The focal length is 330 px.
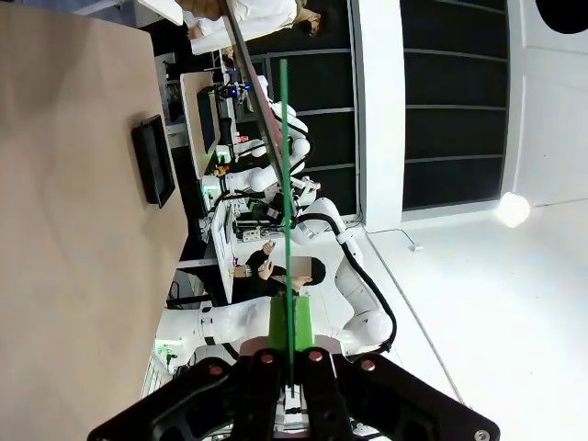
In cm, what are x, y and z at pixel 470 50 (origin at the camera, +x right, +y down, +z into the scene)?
(292.5, -290.1, 442.5)

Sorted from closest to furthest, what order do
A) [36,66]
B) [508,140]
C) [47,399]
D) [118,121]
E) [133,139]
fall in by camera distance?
[47,399] → [36,66] → [118,121] → [133,139] → [508,140]

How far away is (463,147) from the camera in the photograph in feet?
17.369

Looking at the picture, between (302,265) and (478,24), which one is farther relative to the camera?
(478,24)

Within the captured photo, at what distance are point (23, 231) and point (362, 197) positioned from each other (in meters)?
5.351

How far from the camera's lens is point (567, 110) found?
11.452 ft

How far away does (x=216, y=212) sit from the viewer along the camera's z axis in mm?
2066

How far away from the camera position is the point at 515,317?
3.278m

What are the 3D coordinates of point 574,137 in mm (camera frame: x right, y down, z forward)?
(4079, -1282, 3469)

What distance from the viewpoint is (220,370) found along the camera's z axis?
101 mm

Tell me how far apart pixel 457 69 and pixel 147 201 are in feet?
18.205

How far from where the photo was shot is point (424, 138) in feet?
16.945

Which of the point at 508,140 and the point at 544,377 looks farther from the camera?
the point at 508,140

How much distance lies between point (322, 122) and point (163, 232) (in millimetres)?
4577

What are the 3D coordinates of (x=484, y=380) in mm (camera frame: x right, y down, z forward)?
(1877, 1527, 2653)

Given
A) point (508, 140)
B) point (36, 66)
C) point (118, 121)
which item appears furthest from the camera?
point (508, 140)

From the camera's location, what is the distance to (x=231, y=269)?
2281 millimetres

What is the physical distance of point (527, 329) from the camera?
10.107 feet

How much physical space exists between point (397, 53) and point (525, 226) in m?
3.717

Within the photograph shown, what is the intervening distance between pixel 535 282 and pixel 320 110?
406.1 centimetres

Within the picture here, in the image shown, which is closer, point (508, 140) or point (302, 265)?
point (302, 265)

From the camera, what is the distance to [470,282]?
157.37 inches

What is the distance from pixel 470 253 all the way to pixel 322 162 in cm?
275.2
